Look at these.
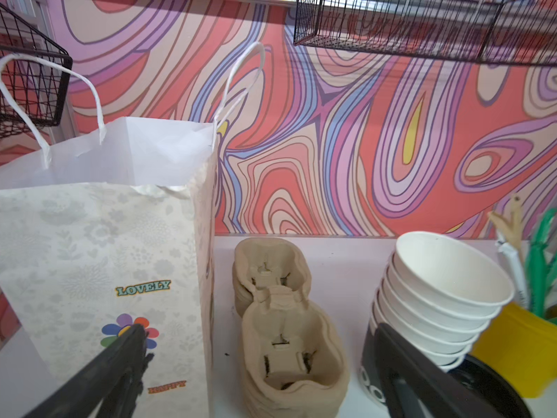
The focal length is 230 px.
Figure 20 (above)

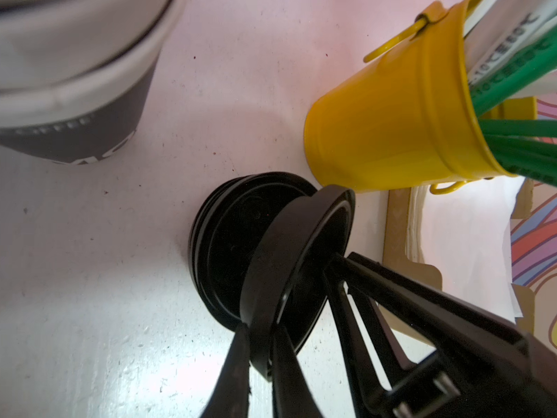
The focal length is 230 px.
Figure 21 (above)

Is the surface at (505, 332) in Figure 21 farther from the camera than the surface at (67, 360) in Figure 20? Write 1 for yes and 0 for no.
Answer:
0
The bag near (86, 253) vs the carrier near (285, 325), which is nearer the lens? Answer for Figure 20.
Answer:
The bag.
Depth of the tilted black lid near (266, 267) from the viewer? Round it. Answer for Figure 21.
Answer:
4 in.
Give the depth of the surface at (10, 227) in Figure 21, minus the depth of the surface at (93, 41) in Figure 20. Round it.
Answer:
-11 in.
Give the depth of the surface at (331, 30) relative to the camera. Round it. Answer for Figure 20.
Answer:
18 in.
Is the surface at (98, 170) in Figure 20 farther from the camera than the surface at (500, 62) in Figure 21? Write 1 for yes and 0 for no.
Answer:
1
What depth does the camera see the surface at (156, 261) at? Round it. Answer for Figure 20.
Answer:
5 in.
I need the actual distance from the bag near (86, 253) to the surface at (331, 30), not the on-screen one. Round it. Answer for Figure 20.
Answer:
20 in.
